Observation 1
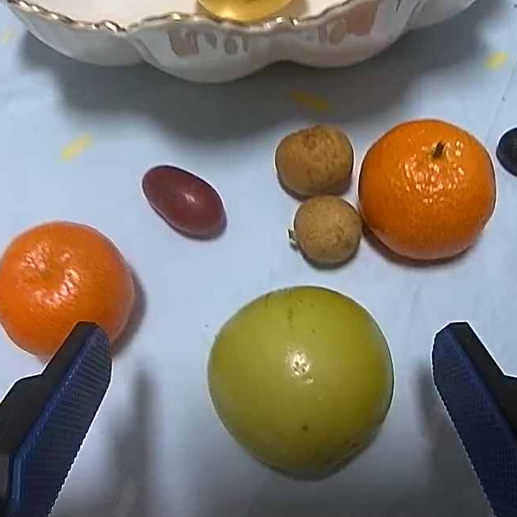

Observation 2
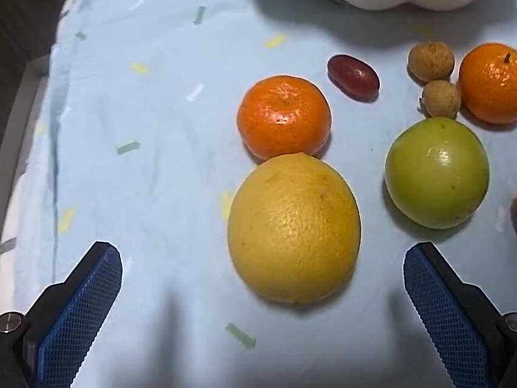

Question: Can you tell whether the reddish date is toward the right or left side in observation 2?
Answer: right

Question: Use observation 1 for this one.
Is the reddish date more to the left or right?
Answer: left

